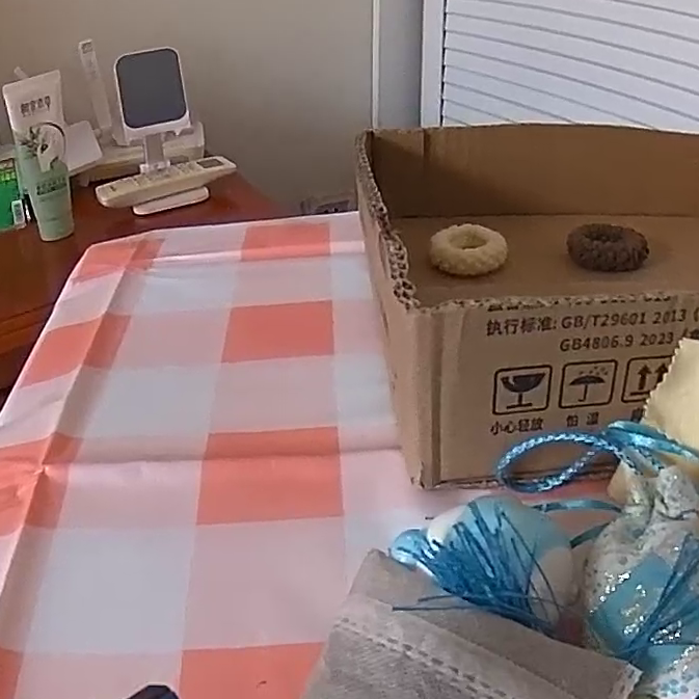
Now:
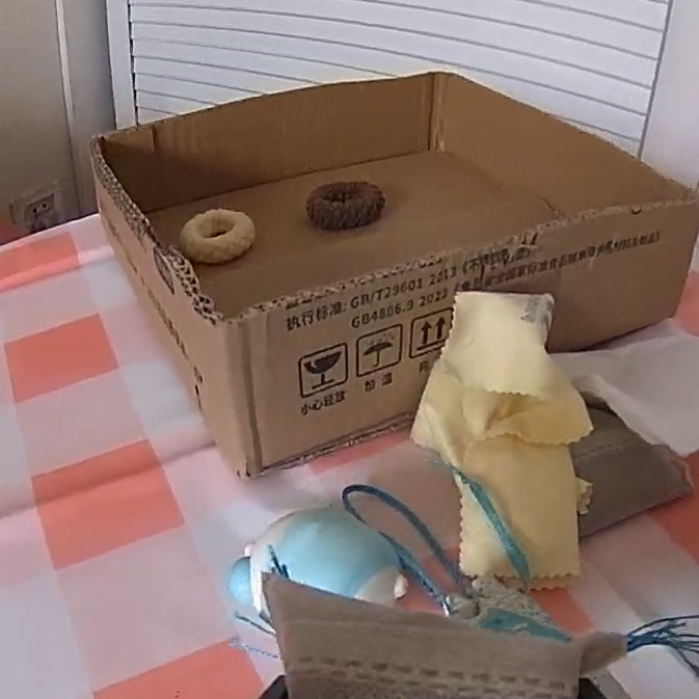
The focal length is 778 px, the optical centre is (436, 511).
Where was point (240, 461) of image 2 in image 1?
[416, 467]
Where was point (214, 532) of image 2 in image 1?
[368, 531]
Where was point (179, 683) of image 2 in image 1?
[271, 669]
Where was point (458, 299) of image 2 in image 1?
[682, 345]
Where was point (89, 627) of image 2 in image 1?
[206, 588]
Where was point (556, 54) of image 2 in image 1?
out of view
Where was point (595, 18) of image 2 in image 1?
out of view
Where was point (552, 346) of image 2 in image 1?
out of view
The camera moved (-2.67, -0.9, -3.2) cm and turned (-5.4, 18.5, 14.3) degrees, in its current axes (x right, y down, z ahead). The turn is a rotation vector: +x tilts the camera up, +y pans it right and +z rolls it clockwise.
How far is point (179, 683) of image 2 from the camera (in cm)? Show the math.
In image 1: (271, 669)
Lens distortion: too large to triangulate
Depth ≈ 24.4 cm
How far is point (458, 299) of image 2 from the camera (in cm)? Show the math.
In image 1: (682, 345)
Lens distortion: too large to triangulate
Depth ≈ 29.5 cm
